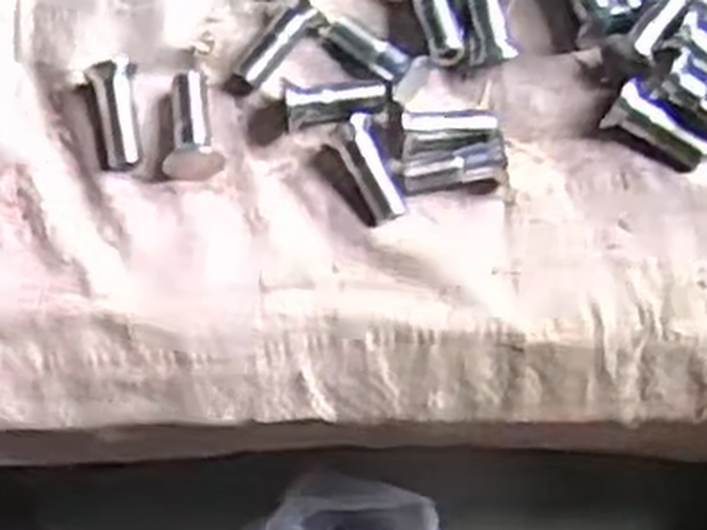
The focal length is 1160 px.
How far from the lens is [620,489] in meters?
0.661

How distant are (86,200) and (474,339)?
137mm

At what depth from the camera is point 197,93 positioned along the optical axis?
0.392m

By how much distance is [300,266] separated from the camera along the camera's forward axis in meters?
0.379

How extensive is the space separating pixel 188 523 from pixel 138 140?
1.049 feet

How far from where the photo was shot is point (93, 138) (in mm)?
392

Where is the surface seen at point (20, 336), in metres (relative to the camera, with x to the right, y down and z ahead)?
(-0.108, 0.023, 0.373)

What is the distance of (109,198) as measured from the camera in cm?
38.7

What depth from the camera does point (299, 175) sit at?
1.282 ft

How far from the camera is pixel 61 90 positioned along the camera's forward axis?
0.397 metres

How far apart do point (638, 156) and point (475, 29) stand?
7.0 cm

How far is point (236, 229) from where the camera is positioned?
0.385 m

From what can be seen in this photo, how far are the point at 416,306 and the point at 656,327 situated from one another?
7.8 cm

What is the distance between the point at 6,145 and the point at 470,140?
157 mm

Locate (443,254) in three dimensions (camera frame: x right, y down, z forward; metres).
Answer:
(0.029, -0.003, 0.381)

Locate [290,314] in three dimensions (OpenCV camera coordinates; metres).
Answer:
(-0.020, 0.016, 0.373)

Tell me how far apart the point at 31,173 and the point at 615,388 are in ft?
0.685

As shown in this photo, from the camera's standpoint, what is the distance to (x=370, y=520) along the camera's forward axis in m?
0.618
